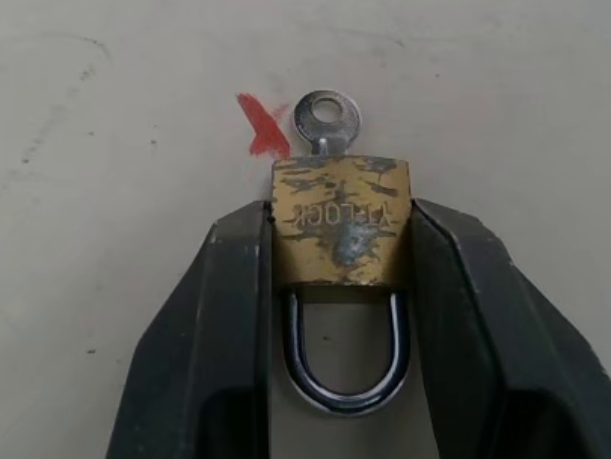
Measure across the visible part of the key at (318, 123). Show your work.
Real size ≈ 1.2 cm
Endpoints: (294, 123), (359, 123)
Size in the image = 359 - 294 = 65 px
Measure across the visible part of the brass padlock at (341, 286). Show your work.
Real size ≈ 5.8 cm
Endpoints: (341, 94), (341, 414)
Size in the image = 414 - 94 = 320 px
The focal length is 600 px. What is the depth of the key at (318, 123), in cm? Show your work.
Distance from the camera = focal length * real size / size in the image = 600 * 1.2 / 65 = 11.1 cm
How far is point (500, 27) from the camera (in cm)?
13.3
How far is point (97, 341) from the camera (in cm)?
9.9
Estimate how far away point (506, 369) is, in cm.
6.1
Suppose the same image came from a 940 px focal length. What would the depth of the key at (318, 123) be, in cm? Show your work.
Distance from the camera = focal length * real size / size in the image = 940 * 1.2 / 65 = 17.4 cm
